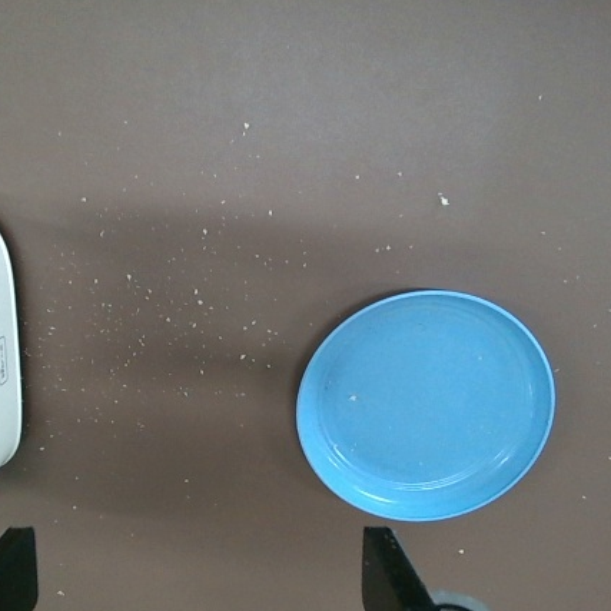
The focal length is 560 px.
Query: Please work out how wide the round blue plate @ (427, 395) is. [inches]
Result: 7.9 in
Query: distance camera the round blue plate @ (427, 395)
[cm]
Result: 44.6 cm
